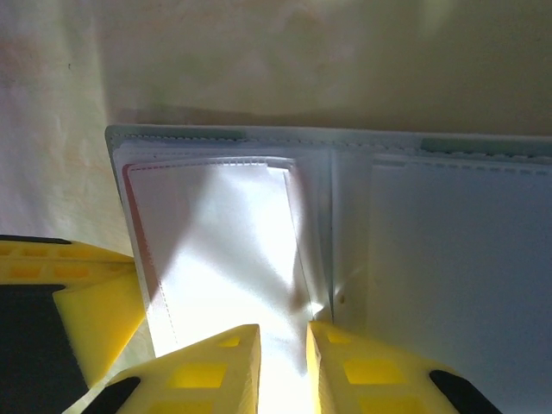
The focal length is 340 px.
Please report the distance between the lens and the point at 238,79.
=> 87 mm
What's the z-distance of the point at 527,329 from the camera?
=> 66 mm
The point at 358,141: more than 43 mm from the lens or not?
=> yes
Tell me: the point at 141,311 or the point at 256,105, which is nearer the camera?
=> the point at 256,105
distance from camera to the point at 424,263?
=> 72 mm
Let me know the depth of the point at 238,204.
=> 85 mm
